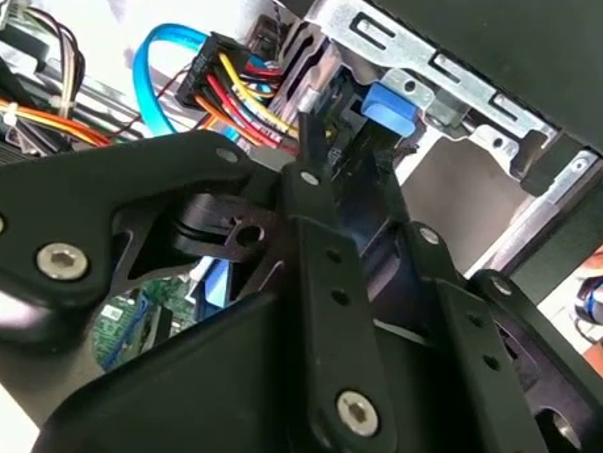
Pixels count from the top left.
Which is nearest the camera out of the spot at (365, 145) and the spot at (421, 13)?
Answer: The spot at (421, 13)
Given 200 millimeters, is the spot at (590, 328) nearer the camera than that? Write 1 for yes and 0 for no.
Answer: 0
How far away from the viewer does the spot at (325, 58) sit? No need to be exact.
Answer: ~175 millimeters
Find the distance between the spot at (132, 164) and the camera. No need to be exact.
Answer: ~91 millimeters
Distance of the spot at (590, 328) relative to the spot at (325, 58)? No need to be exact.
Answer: ~380 millimeters
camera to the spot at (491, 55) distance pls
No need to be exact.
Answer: ~133 millimeters
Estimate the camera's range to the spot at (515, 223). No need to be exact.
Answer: ~171 millimeters
